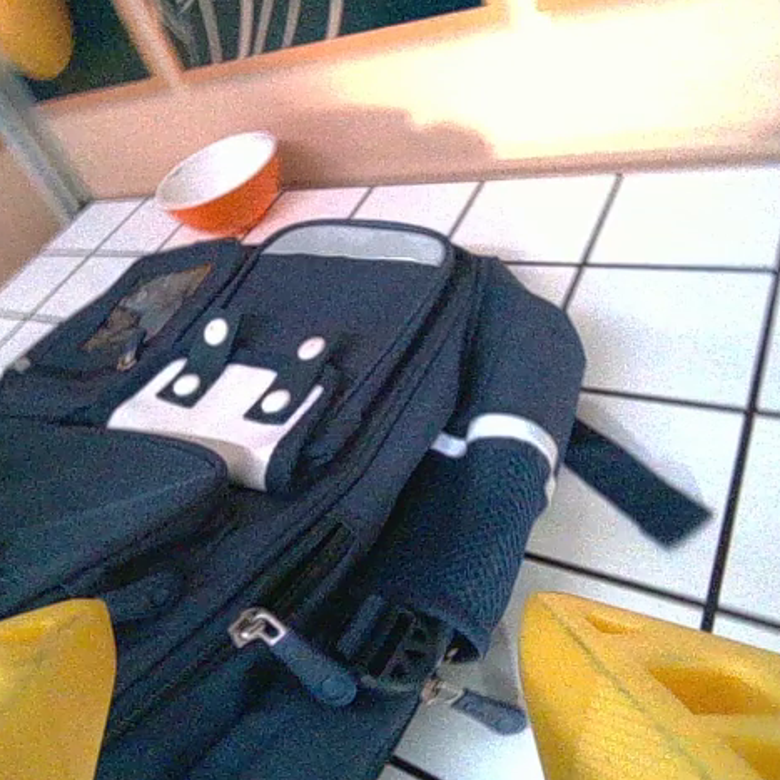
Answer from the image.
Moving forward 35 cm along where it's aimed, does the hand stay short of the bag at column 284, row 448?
no
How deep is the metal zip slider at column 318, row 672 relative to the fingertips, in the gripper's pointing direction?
7.5 cm
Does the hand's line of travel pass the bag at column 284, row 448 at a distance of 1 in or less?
no
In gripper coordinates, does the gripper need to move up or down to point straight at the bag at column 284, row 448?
down
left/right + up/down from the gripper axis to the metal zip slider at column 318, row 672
right 0.4 cm; down 9.7 cm
